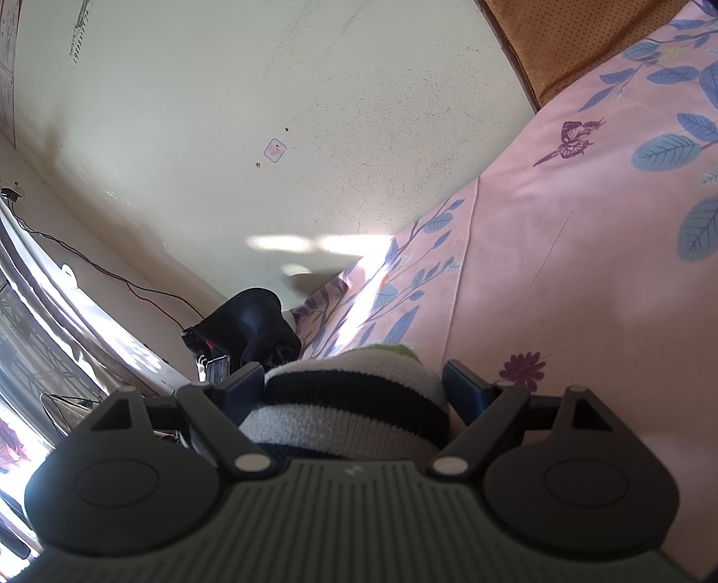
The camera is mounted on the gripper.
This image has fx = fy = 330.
Q: How far away from the viewer does the black garment located at column 251, row 327 sit in m?
A: 0.499
Q: Quick check: how far is the black garment located at column 251, row 327 from the spot at pixel column 436, row 566 in m?
A: 0.495
Q: Could you estimate how far the spot at pixel column 544, row 189 is from the camera in m?
A: 0.207
Q: So how far away from us is the spot at pixel column 498, row 476 in this picture in m?
A: 0.052
Q: Looking at this photo, is the brown mat located at column 560, row 40 or the spot at pixel column 137, row 258 farther from where the picture was taken?
A: spot at pixel column 137, row 258
Q: The spot at pixel column 76, row 352 vs the spot at pixel column 488, row 340: is the first one nearer the camera?
A: No
